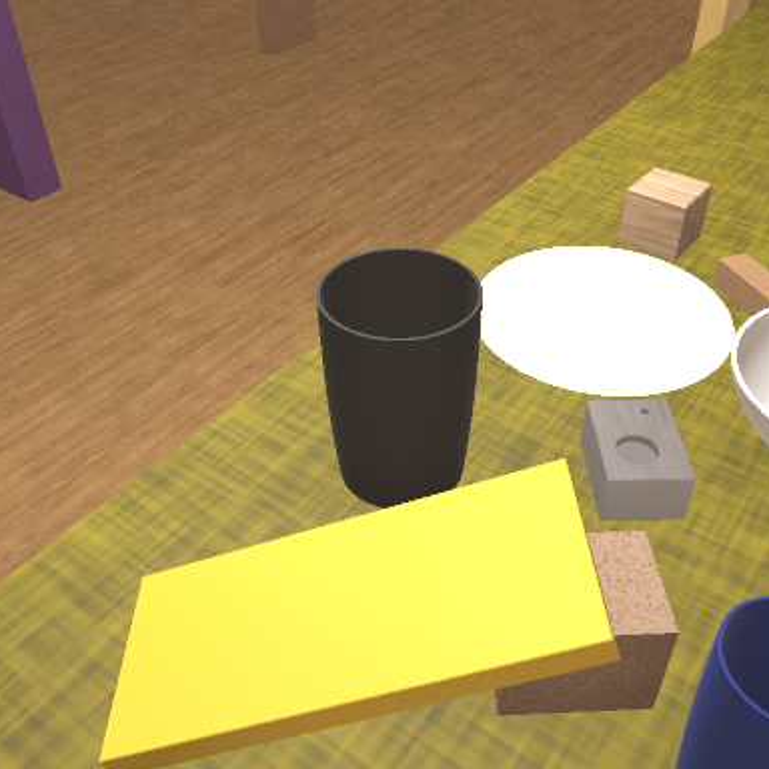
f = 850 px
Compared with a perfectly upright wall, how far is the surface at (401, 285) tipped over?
About 1°.
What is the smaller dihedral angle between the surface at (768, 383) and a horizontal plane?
About 45°.
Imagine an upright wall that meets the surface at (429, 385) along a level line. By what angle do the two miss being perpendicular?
About 89°.
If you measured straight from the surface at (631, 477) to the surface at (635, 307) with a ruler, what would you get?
About 20.4 cm.
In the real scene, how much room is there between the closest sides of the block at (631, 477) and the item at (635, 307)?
About 2.5 cm.
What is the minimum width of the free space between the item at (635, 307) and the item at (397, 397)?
About 6.5 cm.
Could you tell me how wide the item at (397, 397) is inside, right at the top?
About 7.8 cm.
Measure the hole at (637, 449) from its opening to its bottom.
About 0.5 cm.
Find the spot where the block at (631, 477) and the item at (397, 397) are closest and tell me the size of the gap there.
About 6.8 cm.
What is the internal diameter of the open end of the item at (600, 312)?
About 17.6 cm.
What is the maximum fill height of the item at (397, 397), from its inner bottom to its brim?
About 11.8 cm.
